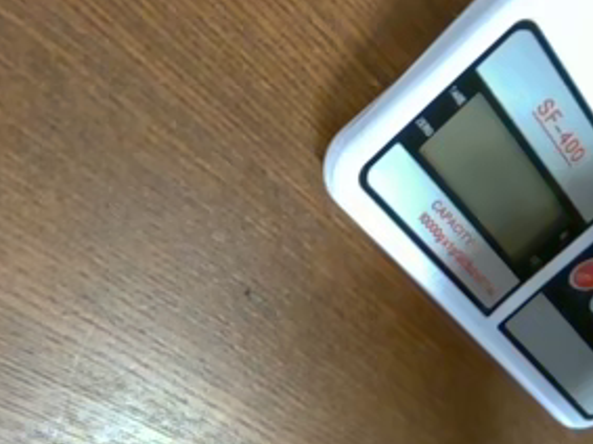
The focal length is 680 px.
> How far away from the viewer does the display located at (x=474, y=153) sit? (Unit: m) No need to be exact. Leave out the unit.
0.18
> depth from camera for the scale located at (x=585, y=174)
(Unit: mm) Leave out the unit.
186
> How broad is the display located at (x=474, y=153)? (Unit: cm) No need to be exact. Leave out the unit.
2
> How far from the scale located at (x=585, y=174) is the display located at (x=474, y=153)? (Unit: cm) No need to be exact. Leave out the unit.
4
